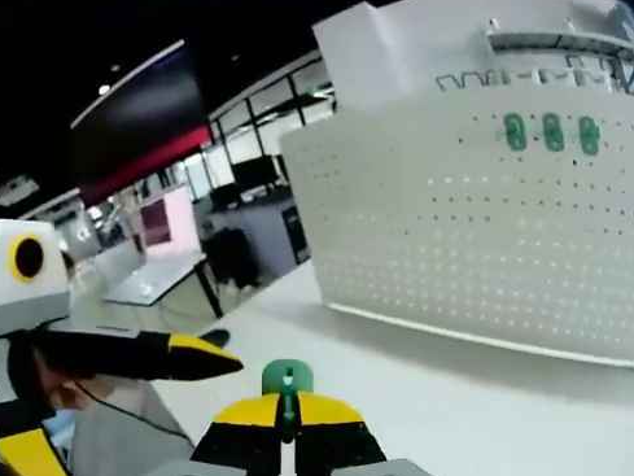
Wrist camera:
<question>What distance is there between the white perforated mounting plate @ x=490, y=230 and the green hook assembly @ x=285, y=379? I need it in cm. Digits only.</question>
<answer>32.6</answer>
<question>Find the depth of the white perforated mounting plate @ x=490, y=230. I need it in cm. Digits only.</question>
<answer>31.4</answer>
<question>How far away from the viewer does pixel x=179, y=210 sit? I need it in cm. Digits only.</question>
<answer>80.2</answer>
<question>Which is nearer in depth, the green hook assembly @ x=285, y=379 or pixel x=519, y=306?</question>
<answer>green hook assembly @ x=285, y=379</answer>
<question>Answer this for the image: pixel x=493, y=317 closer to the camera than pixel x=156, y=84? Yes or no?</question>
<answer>yes</answer>
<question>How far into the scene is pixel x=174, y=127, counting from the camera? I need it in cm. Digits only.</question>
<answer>63.3</answer>
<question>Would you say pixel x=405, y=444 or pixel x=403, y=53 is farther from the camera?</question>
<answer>pixel x=403, y=53</answer>
